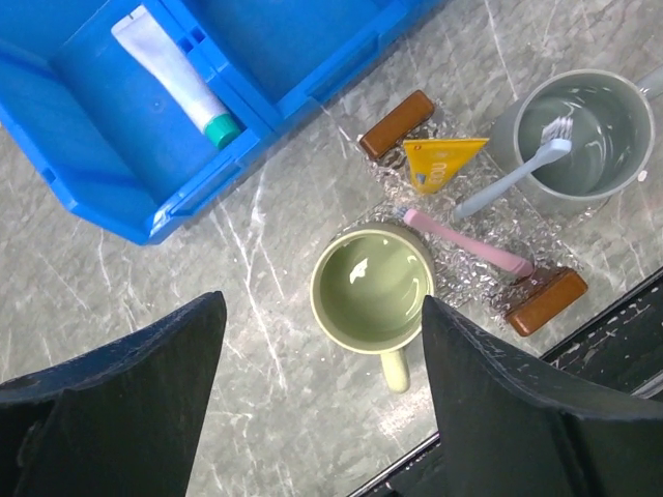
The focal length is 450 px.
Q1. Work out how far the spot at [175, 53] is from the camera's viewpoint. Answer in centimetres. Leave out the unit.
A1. 40.8

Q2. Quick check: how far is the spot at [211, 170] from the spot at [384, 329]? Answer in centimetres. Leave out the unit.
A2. 20.1

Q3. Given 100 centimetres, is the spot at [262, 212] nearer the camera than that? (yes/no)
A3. Yes

